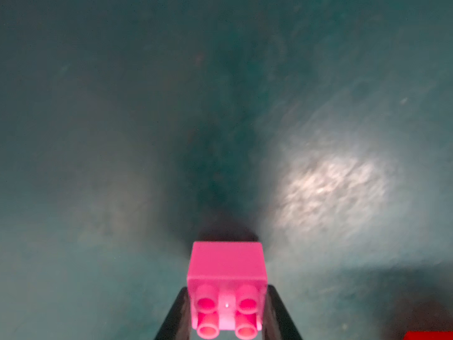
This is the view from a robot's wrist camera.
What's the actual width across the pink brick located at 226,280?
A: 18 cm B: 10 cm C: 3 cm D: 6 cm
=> C
